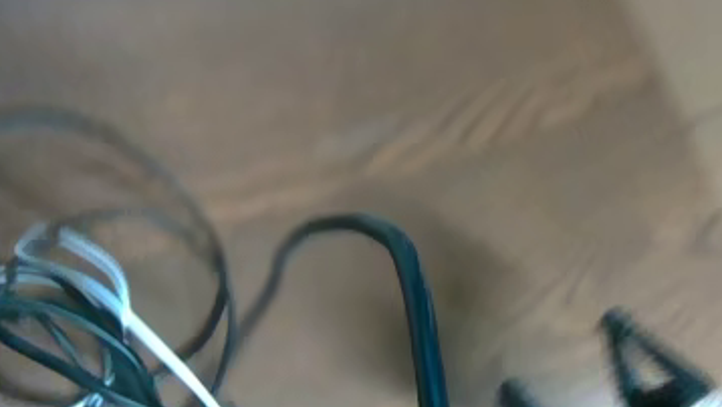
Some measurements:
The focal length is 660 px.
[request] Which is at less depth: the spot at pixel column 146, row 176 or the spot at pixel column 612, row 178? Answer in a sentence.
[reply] That's the spot at pixel column 146, row 176.
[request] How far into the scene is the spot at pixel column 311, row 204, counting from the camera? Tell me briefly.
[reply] Somewhere near 0.535 metres.
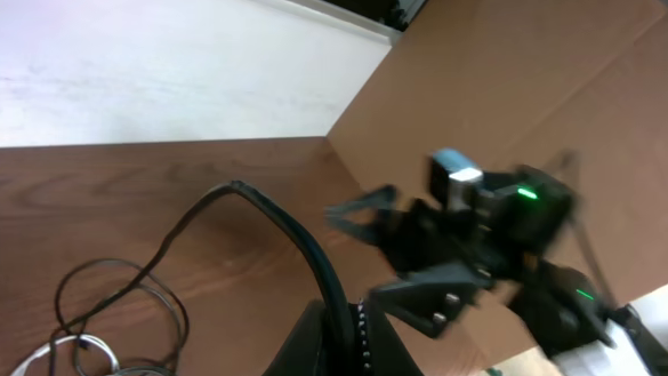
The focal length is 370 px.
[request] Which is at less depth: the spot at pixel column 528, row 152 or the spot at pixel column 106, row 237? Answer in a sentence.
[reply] That's the spot at pixel column 106, row 237.
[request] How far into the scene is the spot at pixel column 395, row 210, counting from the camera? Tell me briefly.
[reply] Somewhere near 0.374 metres.
